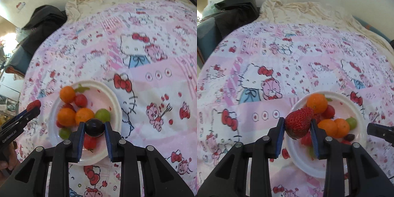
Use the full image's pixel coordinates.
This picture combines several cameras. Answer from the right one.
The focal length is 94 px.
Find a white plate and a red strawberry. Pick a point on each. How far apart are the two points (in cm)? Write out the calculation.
White plate: pixel (359, 112), depth ~ 20.3 cm
Red strawberry: pixel (298, 124), depth ~ 10.9 cm
Gap across the image ~ 16.0 cm
Depth gap = 20.3 - 10.9 = 9.4 cm
Straight-line distance = sqrt(gap across the image**2 + depth gap**2) = sqrt(16.0**2 + 9.4**2) = 18.6 cm
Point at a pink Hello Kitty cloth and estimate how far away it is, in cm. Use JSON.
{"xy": [269, 63], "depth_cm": 25.4}
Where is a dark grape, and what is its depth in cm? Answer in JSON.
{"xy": [349, 137], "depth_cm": 17.5}
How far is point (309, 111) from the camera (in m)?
0.126
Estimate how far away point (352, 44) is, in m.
0.425
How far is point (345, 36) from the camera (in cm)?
49.9
